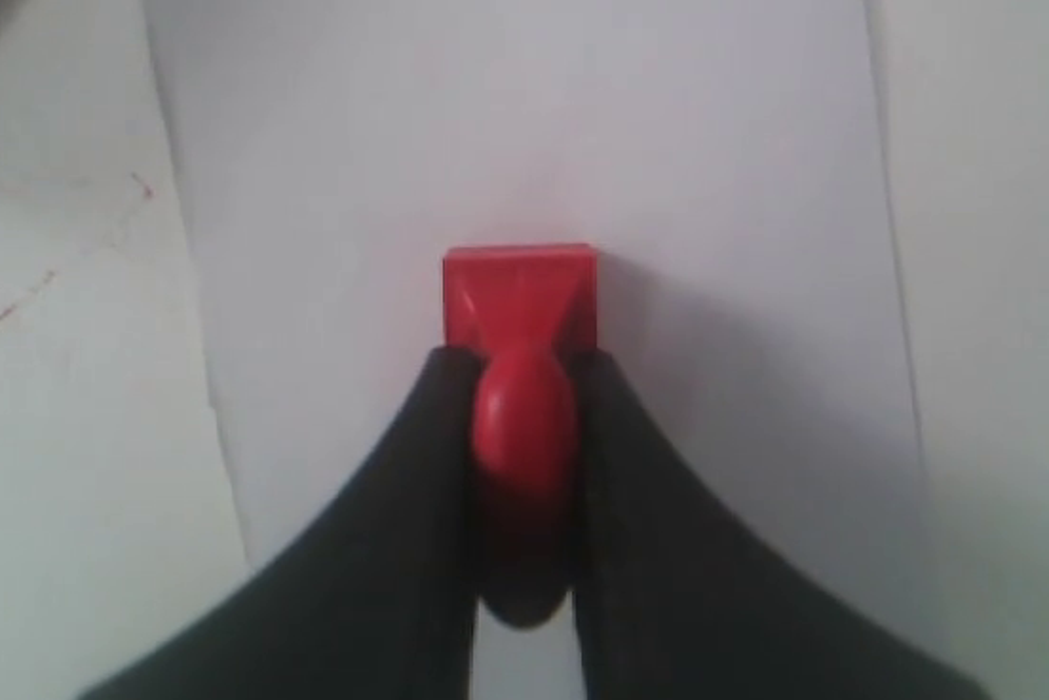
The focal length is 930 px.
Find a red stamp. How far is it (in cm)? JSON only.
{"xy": [517, 299], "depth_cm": 11.7}
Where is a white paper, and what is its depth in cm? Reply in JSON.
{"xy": [521, 86], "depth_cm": 13.5}
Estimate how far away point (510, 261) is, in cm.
11.9
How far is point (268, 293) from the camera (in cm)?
13.8
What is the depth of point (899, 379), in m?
0.13
